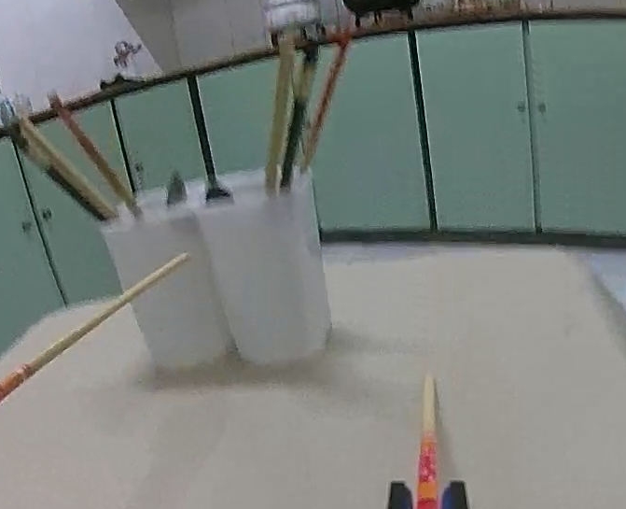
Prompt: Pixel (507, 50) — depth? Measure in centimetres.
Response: 160.6 centimetres

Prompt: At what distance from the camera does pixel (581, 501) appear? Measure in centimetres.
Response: 21.5 centimetres

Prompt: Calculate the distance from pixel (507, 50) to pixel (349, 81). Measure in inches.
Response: 21.4 inches

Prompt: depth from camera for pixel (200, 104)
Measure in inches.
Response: 88.5 inches

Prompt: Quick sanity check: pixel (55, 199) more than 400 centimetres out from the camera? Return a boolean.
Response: False

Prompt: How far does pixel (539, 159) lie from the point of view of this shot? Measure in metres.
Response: 1.684 metres

